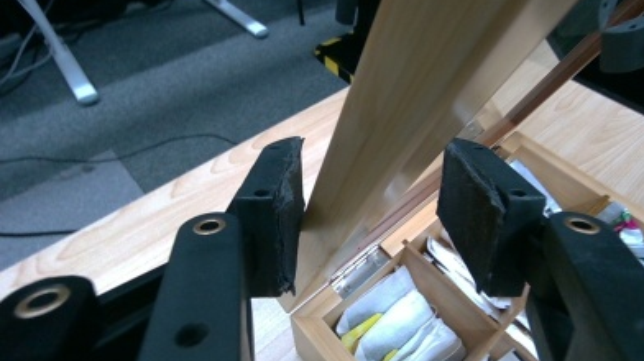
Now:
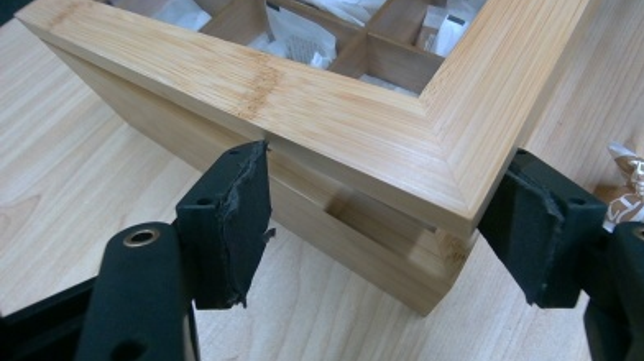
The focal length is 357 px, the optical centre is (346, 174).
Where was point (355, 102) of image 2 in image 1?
out of view
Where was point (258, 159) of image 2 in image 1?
on the gripper
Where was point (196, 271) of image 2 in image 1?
on the gripper
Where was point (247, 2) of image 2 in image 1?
[494, 341]
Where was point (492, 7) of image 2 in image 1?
out of view
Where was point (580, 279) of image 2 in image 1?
on the gripper
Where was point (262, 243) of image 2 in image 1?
on the gripper
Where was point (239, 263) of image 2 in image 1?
on the gripper
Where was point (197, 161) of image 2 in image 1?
out of view
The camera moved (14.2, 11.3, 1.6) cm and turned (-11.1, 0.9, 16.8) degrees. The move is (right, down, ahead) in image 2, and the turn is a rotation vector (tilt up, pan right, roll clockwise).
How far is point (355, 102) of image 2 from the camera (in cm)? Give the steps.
Match in image 1: out of view, so can't triangulate
Depth ≈ 9.6 cm
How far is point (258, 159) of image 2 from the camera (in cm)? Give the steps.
Match in image 1: it moves with the camera, so can't triangulate
Depth ≈ 9.4 cm
